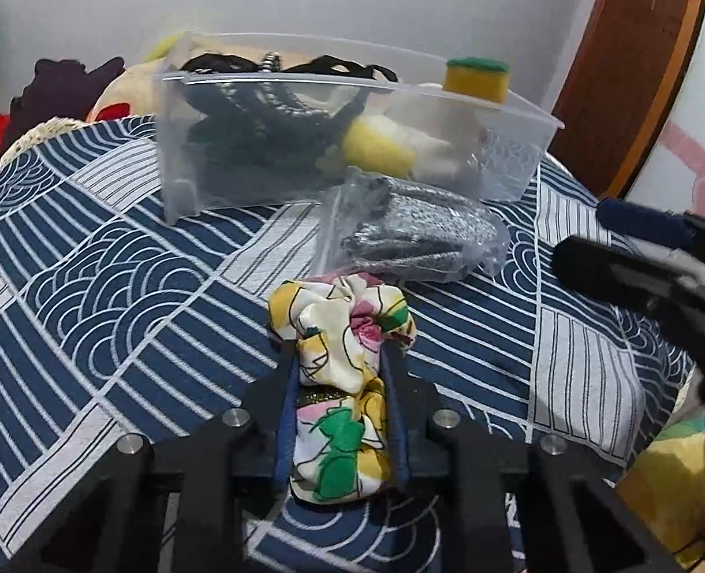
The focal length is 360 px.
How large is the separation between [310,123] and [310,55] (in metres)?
0.16

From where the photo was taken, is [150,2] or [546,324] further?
[150,2]

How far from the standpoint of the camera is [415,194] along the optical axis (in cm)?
15.5

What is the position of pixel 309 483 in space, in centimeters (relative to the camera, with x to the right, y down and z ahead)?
(-1.2, 5.6, 8.9)

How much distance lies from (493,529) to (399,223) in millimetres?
119

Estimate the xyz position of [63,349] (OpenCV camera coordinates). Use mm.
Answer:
(-114, 28, 105)

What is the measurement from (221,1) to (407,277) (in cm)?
147.8

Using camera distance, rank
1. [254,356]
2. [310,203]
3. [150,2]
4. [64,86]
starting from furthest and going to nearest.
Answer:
[150,2], [64,86], [310,203], [254,356]

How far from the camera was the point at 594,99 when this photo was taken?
5.034 feet

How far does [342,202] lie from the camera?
0.16 meters

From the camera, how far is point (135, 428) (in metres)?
0.10

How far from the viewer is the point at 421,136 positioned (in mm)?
178

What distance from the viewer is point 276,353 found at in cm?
13.1

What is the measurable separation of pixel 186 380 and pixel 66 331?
2.34 inches

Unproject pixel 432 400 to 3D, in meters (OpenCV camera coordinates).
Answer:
(0.022, 0.031, 0.091)

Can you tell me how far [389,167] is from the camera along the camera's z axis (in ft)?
0.62

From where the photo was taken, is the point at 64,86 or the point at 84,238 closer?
the point at 84,238

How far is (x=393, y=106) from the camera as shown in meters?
0.16

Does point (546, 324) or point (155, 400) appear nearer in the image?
point (155, 400)

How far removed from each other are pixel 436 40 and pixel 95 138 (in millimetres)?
1738

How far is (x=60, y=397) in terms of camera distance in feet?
0.31

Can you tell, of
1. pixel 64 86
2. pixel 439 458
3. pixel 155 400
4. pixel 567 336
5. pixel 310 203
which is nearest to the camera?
pixel 439 458

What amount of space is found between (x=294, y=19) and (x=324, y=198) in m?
1.44
